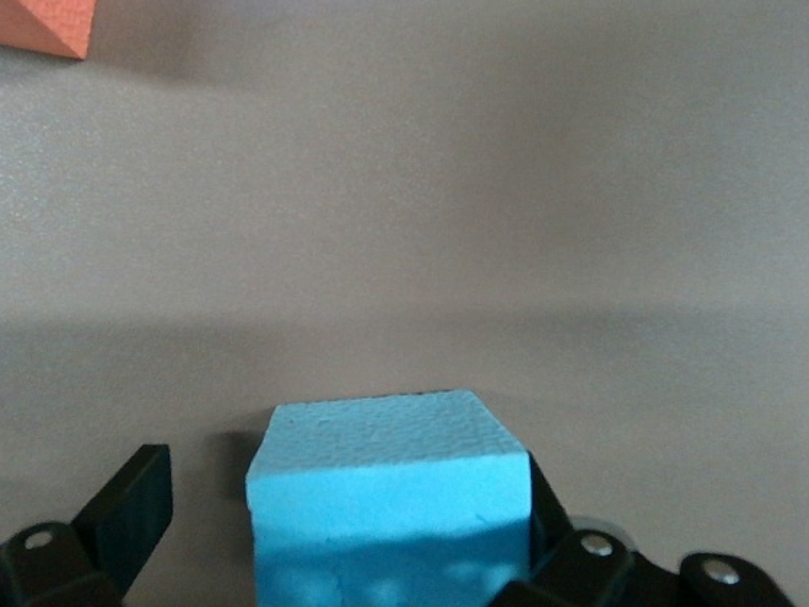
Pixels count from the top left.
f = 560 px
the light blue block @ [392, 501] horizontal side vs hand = right
